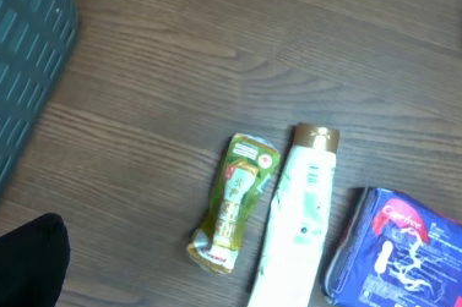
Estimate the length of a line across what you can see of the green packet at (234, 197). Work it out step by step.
Physical size ≈ 13.6 cm
Endpoints: (204, 267), (260, 138)
Size in the image = √((260 − 204)² + (267 − 138)²) = 141 px
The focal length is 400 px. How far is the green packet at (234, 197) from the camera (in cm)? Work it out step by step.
Depth = focal length × physical size / size in the image = 400 × 13.6 / 141 = 38.6 cm
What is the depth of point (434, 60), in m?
0.501
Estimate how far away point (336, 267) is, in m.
0.400
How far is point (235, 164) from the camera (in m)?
0.397
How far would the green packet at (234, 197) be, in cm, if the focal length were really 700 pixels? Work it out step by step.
Depth = focal length × physical size / size in the image = 700 × 13.6 / 141 = 67.5 cm
